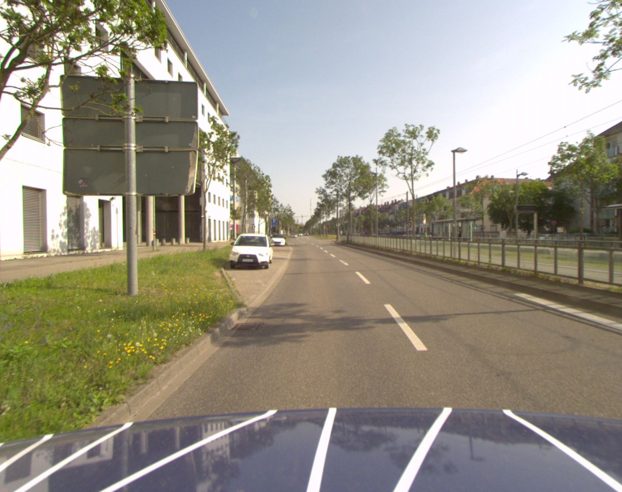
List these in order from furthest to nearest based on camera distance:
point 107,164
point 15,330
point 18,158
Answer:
point 18,158
point 107,164
point 15,330

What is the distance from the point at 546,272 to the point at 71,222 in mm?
22022

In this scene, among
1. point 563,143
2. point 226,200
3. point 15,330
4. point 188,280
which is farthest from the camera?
point 226,200

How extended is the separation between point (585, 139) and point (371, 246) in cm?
1614

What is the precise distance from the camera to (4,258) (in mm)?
14312

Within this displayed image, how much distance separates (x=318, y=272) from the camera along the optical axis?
47.6 ft

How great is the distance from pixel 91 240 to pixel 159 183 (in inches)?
598

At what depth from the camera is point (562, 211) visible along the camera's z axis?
2093 inches

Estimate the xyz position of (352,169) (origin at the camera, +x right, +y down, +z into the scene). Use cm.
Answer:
(571, -1035, 4542)

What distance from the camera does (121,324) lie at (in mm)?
5570

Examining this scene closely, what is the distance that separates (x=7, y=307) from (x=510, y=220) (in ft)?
211

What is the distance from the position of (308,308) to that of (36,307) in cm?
505

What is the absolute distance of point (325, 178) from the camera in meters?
43.9

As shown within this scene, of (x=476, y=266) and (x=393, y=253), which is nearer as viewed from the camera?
(x=476, y=266)

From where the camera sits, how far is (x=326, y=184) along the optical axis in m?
45.0

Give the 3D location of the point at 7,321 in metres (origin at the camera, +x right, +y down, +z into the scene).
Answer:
(-4.53, 1.12, 5.47)

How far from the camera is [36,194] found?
1626 cm

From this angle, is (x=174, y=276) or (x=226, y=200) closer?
(x=174, y=276)

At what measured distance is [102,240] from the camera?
21.9 meters

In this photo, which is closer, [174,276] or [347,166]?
[174,276]

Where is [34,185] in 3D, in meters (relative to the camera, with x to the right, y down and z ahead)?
(-12.04, -2.67, 15.73)

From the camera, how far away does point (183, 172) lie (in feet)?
24.9

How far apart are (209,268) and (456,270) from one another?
9.73m
